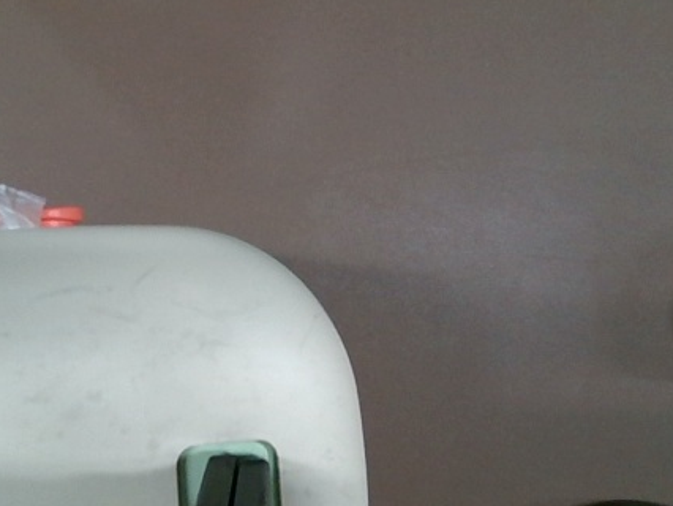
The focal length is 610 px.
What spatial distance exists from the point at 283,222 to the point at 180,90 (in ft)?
0.307

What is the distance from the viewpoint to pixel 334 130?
0.349 meters

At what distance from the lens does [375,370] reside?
34.7 cm

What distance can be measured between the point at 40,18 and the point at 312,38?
6.01 inches

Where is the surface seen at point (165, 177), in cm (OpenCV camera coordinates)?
(-9.6, -4.2, 33.4)

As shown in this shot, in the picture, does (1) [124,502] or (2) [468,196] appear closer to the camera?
(1) [124,502]

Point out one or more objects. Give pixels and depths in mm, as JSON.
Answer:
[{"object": "pale-green button", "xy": [223, 449], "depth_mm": 155}]

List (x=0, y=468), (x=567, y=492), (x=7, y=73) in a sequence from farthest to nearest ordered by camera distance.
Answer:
(x=567, y=492) > (x=7, y=73) > (x=0, y=468)

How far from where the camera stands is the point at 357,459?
0.585ft

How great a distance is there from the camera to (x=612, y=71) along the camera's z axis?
373 millimetres

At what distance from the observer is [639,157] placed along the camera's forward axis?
14.71 inches

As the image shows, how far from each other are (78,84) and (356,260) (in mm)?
184

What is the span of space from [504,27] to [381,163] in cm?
10.8

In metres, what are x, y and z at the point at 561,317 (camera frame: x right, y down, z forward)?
(0.129, 0.037, 0.364)

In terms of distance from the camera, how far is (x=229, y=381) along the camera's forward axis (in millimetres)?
159

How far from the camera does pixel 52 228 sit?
0.564ft

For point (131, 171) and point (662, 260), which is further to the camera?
point (662, 260)

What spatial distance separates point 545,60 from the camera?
0.368 meters
